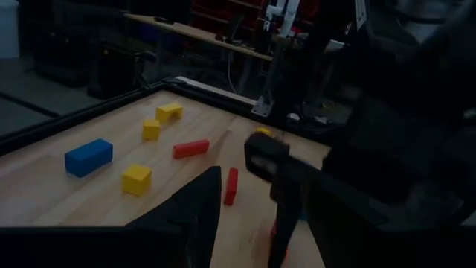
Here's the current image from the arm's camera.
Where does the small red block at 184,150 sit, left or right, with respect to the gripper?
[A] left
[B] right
[A] left
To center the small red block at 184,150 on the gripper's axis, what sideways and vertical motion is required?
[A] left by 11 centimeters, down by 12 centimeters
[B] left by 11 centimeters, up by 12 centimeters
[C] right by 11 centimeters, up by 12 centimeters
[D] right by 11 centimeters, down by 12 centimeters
[A] left by 11 centimeters, down by 12 centimeters
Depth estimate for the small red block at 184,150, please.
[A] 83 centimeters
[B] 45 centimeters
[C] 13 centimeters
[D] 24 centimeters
[B] 45 centimeters
